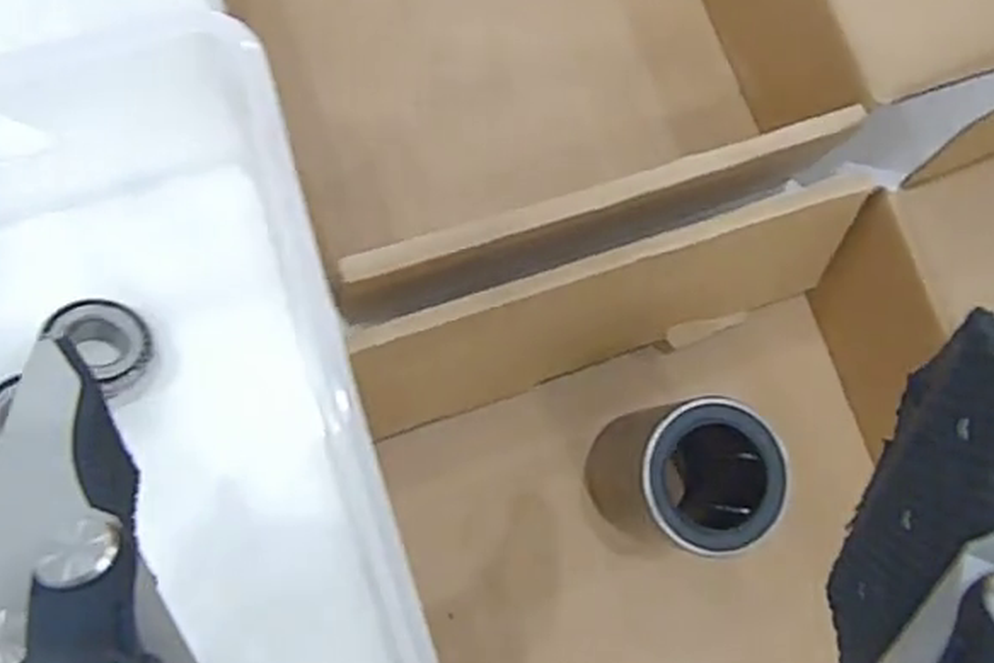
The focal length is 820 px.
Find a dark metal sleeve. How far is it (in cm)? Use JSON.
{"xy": [708, 481], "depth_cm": 29.2}
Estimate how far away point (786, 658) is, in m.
0.317
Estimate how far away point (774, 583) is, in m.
0.322
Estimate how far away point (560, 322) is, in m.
0.284
